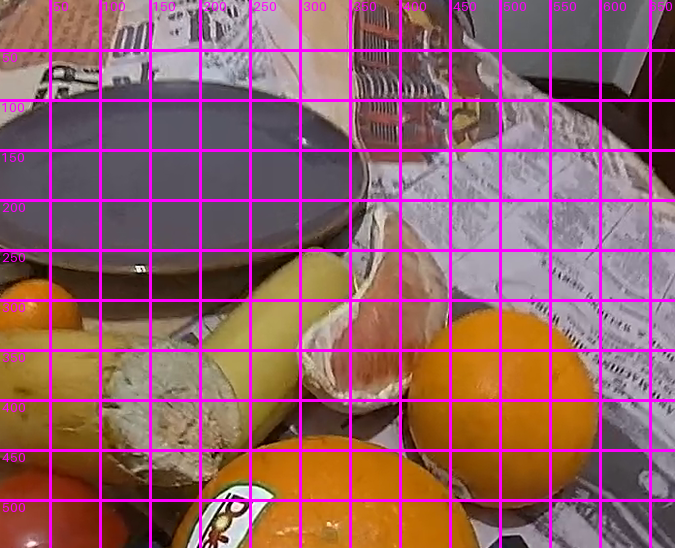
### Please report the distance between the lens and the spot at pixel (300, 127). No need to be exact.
32 cm

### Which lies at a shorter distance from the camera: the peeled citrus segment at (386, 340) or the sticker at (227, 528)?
The sticker

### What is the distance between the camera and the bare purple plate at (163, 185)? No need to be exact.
28 cm

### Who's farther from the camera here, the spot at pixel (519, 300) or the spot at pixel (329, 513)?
The spot at pixel (519, 300)

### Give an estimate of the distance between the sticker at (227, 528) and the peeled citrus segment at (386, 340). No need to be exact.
10 cm

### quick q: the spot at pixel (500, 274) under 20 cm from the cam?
Nope

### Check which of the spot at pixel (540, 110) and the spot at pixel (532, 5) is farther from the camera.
The spot at pixel (532, 5)

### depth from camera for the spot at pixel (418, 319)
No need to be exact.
20 cm

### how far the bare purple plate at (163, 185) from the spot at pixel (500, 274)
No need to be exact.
16 cm

